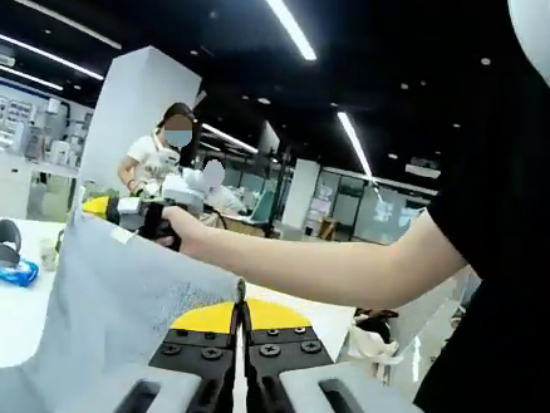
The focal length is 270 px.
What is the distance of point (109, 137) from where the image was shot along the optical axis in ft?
9.461

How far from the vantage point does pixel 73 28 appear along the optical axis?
2.405 metres

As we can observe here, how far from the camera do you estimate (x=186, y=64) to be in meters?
3.410

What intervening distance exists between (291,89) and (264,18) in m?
1.472

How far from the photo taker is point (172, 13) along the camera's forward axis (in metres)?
2.293

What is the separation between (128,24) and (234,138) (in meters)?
3.137

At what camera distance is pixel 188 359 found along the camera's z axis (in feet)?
0.285

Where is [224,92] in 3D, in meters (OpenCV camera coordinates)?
(-0.843, -1.922, 4.138)

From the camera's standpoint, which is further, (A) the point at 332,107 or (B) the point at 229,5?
(A) the point at 332,107

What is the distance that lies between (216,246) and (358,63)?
3.136 metres

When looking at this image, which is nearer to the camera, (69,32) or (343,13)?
(343,13)

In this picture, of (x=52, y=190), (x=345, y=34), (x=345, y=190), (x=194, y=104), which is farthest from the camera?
(x=345, y=190)

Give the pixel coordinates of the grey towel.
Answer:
[109, 295]

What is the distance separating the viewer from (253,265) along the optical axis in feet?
1.073

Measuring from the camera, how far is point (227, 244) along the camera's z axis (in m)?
0.331

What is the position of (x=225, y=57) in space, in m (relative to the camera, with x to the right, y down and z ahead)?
(-0.645, -2.009, 3.139)

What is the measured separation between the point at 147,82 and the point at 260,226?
2.529 meters

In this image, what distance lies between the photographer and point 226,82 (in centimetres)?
381.8
